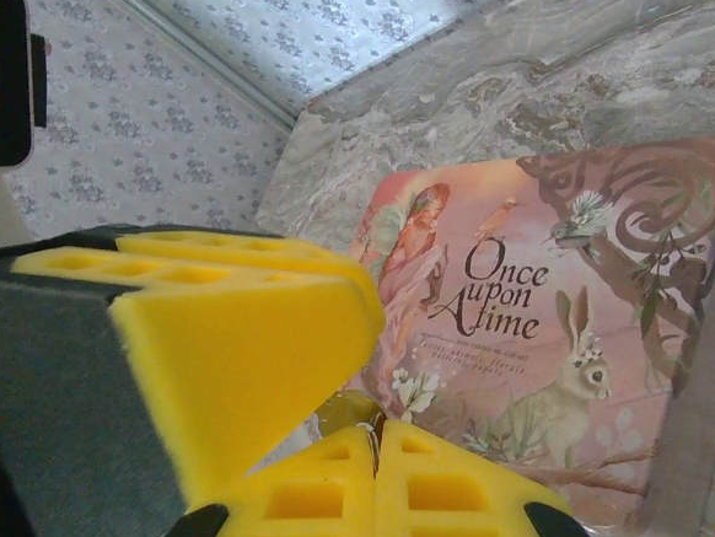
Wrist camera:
Q: Need depth of the pink box at pixel (553, 331) from the camera.
A: 22.3 centimeters
Q: Does the thin silvery key at pixel (371, 441) fall at a range of less than 6.6 centimeters from the camera? Return a boolean.
A: false
Q: How far is the thin silvery key at pixel (371, 441) from the pink box at pixel (553, 331)?
A: 16.6 centimeters
Q: depth of pixel (199, 407)
A: 6.9 centimeters
Q: Please tell me the depth of pixel (392, 80) as seen from the camera.
A: 65.6 centimeters
